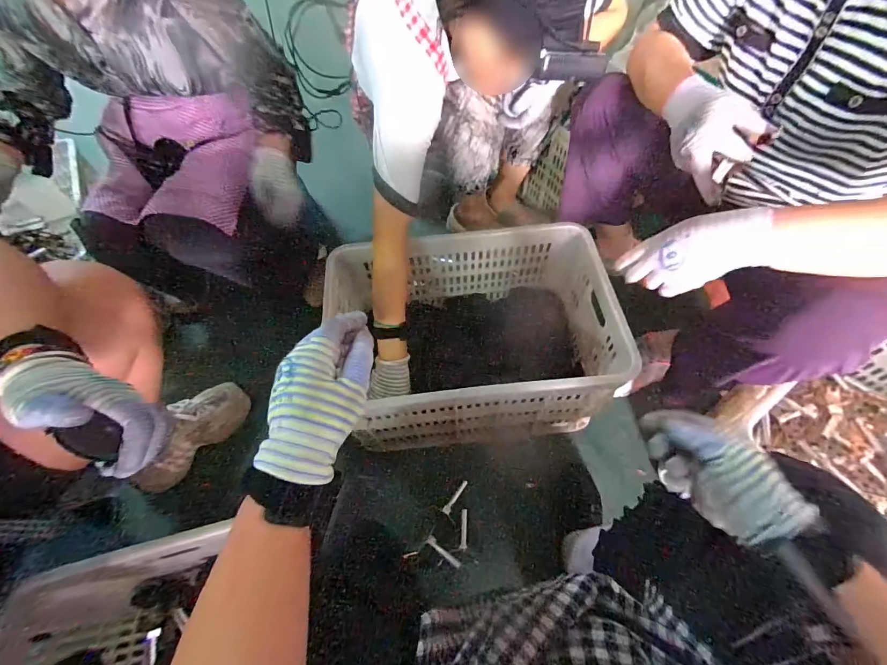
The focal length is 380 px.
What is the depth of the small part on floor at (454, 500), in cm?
76.9
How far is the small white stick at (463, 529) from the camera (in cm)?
74.2
